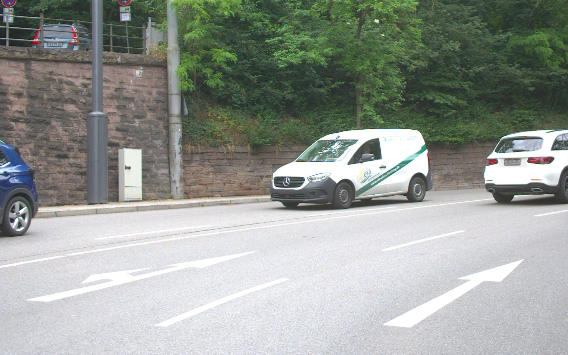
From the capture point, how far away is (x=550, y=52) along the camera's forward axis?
36946 mm

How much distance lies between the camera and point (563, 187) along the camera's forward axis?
21.7 m

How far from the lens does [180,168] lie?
93.3ft

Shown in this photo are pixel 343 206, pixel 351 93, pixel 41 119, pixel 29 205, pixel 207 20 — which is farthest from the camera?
pixel 351 93

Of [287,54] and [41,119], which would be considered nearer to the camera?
[41,119]

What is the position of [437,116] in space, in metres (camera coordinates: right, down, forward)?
(5.53, -2.04, 36.23)

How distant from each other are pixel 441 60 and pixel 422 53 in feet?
6.15

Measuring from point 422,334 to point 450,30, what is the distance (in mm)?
28164

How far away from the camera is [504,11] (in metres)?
43.4

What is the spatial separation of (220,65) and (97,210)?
419 inches

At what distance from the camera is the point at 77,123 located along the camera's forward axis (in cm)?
2621

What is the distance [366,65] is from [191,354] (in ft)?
74.4

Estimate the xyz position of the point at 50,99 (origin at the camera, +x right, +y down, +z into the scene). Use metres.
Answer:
(-5.87, -1.87, 25.68)

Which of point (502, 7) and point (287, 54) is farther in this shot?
point (502, 7)

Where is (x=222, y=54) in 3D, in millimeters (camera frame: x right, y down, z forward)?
(-1743, -3492, 29829)

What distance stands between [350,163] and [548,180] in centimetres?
434

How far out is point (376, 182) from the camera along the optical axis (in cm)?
2338

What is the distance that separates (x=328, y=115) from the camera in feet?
111

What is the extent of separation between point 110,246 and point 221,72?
14766 millimetres

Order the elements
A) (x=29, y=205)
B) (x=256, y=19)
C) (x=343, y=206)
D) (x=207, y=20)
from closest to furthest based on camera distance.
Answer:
(x=29, y=205), (x=343, y=206), (x=207, y=20), (x=256, y=19)

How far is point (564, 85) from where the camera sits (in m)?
39.1

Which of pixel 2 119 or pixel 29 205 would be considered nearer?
pixel 29 205

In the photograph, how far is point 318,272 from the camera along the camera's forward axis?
12.3 meters
